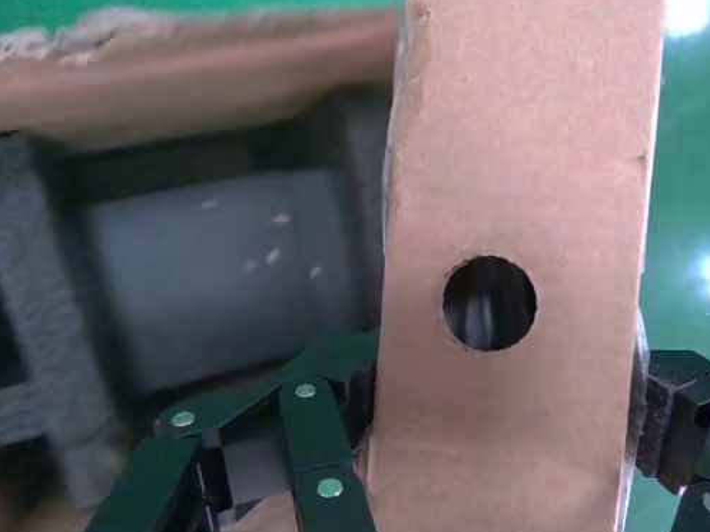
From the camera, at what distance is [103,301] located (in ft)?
1.748

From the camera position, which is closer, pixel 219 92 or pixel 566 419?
pixel 566 419

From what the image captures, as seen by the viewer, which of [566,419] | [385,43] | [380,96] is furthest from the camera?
[380,96]

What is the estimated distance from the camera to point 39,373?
451mm

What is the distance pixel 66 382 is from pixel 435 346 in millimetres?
400

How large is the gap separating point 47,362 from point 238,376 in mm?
167

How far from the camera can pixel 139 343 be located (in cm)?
56.1

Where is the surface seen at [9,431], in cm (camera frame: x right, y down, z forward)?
(-24.7, 12.1, 48.4)

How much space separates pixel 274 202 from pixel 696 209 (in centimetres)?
42.8

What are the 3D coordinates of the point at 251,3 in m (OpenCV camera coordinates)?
(-0.081, -0.212, 0.532)

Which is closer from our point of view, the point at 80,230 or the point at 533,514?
the point at 533,514

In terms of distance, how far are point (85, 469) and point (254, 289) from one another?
0.631 feet

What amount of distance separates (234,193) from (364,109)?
14.7 cm

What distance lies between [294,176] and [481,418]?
45.5 cm

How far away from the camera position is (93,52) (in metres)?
0.318

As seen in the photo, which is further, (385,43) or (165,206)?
(165,206)

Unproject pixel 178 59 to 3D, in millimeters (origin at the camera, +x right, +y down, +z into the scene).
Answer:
(-92, -109, 354)

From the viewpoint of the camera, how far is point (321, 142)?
0.562 metres

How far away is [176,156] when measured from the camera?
1.890 ft

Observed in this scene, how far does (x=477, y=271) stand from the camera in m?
0.122

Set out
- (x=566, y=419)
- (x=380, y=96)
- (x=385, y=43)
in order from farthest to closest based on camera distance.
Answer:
(x=380, y=96) > (x=385, y=43) > (x=566, y=419)

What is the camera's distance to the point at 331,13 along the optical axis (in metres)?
0.348

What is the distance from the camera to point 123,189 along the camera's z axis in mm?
568
